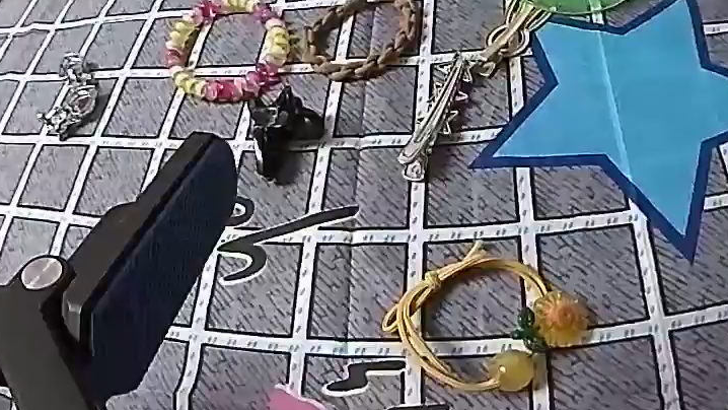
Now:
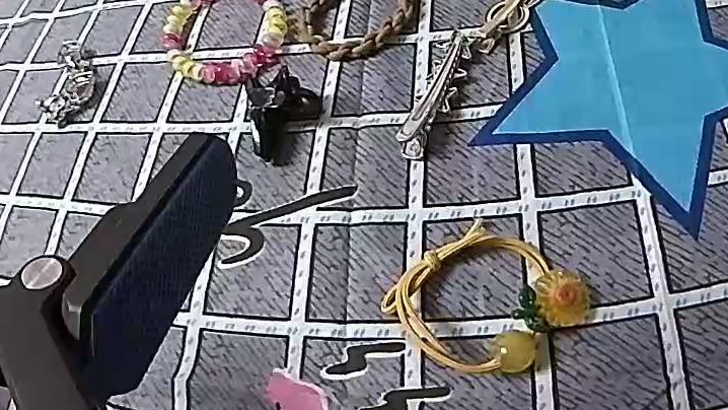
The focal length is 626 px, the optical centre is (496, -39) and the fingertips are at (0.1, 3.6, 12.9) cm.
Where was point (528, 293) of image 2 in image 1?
[527, 314]
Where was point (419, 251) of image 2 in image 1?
[419, 271]
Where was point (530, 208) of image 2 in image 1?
[529, 231]
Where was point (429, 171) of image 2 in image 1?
[430, 192]
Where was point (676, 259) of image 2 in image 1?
[672, 282]
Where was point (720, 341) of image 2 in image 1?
[713, 362]
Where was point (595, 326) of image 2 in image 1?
[592, 346]
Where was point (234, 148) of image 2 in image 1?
[236, 162]
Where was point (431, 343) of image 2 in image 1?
[431, 361]
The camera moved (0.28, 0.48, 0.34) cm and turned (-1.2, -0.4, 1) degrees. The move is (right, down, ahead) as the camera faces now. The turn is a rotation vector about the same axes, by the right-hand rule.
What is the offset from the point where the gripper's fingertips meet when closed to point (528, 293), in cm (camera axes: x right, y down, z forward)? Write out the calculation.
Same point in image 1: (527, 314)
Lens distortion: too large to triangulate
Depth ≈ 16.7 cm
Right of the camera ≈ 1.0 cm
Down from the camera ≈ 9.9 cm
From the fingertips = (right, down, depth) - fingertips = (1.0, 9.9, 16.7) - (0.1, 3.6, 12.9) = (0.9, 6.3, 3.8) cm
Between the fingers? no
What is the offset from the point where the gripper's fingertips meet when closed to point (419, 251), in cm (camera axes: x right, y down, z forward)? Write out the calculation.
Same point in image 1: (419, 271)
Lens distortion: large, but it has little effect on this depth
With the camera's turn undone = (419, 271) rotated by (1.2, 0.4, -1) degrees = (429, 256)
Disparity in x = 429 - 419 = 10 px
Pixels from centre = 429 - 496 = -67 px
Depth = (focal length × move right - pixels from centre × move ahead) / disparity = (626 × 0.28 - (-67) × 0.34) / 10 = (175.28 - (-22.78)) / 10 = 198.06 / 10 = 19.8 cm
Right of the camera ≈ -2.7 cm
Down from the camera ≈ 10.0 cm
From the fingertips = (right, down, depth) - fingertips = (-2.7, 10.0, 19.8) - (0.1, 3.6, 12.9) = (-2.8, 6.4, 6.9) cm
Between the fingers? no
